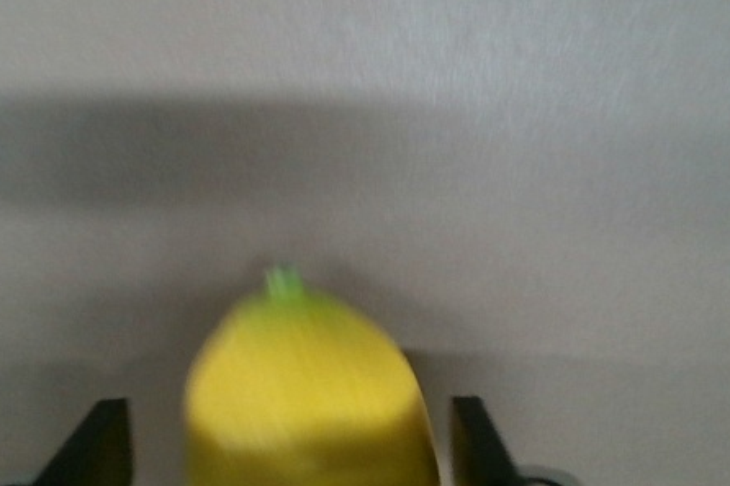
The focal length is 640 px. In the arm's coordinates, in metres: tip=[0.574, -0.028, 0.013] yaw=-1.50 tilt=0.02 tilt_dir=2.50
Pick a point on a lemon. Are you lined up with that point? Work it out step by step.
Lemon: at (310, 442)
Going straight down, the gripper lands at: (291, 414)
Error right in the image ≈ 0.006 m
Error up in the image ≈ 0.015 m (measured parallel to the ground, though from here the point appears below the landing spot)
Image right, in the arm's axes = (cos(yaw), sin(yaw)) = (cos(-1.50), sin(-1.50)) = (0.071, -0.997)
Image up, in the arm's axes = (-sin(yaw), cos(yaw)) = (0.997, 0.071)
Move = error right · image right + error up · image up = 0.006 · (0.071, -0.997) + 0.015 · (0.997, 0.071) = (0.015, -0.005) m
Goal = tip + move = (0.574, -0.028) + (0.015, -0.005) = (0.589, -0.033) m
Length of the move = √(0.015² + (-0.005)²) = 0.016 m
Lined up (within 0.02 m)? 0.016 < 0.02, so yes
